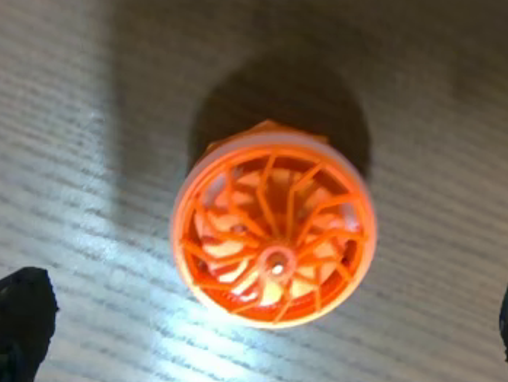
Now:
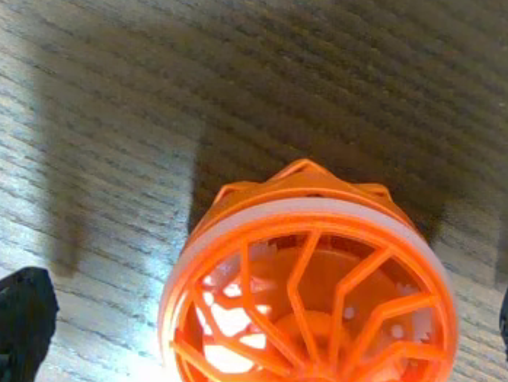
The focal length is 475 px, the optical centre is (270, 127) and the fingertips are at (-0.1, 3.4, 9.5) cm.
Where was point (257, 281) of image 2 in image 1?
[238, 194]
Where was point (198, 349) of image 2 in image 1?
[199, 245]
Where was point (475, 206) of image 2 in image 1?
[389, 150]
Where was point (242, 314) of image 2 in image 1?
[229, 217]
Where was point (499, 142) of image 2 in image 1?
[402, 103]
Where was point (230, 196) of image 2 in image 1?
[218, 142]
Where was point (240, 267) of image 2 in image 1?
[226, 184]
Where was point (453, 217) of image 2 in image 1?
[375, 159]
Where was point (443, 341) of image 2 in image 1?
[364, 228]
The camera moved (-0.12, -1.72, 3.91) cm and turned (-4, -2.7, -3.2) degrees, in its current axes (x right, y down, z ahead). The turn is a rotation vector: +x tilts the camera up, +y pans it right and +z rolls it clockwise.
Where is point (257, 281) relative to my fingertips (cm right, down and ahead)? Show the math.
Match in image 1: (238, 194)
Lens distortion: small
Corrected for the turn = (238, 194) rotated by (4, 2.7, 3.2) degrees = (258, 159)
Disparity in y = 159 - 281 = -122 px
Pixels from centre = 159 - 127 = 32 px
Depth = (focal length * move down - pixels from centre * move ahead) / disparity = (475 * (-1.72) - 32 * 3.91) / (-122) = (-817 - 125.12) / (-122) = -942.12 / (-122) = 7.7 cm
Right of the camera = (x - centre x) * depth / focal length = (257 - 270) * 7.7 / 475 = -0.2 cm
Down from the camera = (y - centre y) * depth / focal length = (281 - 127) * 7.7 / 475 = 2.5 cm
Offset = (right, down, depth) - fingertips = (-0.2, 2.5, 7.7) - (-0.1, 3.4, 9.5) = (-0.1, -0.9, -1.8) cm
Between the fingers? maybe
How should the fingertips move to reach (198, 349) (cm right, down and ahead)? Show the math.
Match in image 1: (199, 245)
Lens distortion: small
Corrected for the turn = (199, 245) rotated by (4, 2.7, 3.2) degrees = (217, 206)
Disparity in y = 206 - 349 = -143 px
Pixels from centre = 206 - 127 = 79 px
Depth = (focal length * move down - pixels from centre * move ahead) / disparity = (475 * (-1.72) - 79 * 3.91) / (-143) = (-817 - 308.89) / (-143) = -1125.89 / (-143) = 7.9 cm
Right of the camera = (x - centre x) * depth / focal length = (198 - 270) * 7.9 / 475 = -1.2 cm
Down from the camera = (y - centre y) * depth / focal length = (349 - 127) * 7.9 / 475 = 3.7 cm
Offset = (right, down, depth) - fingertips = (-1.2, 3.7, 7.9) - (-0.1, 3.4, 9.5) = (-1.1, 0.3, -1.6) cm
Between the fingers? yes
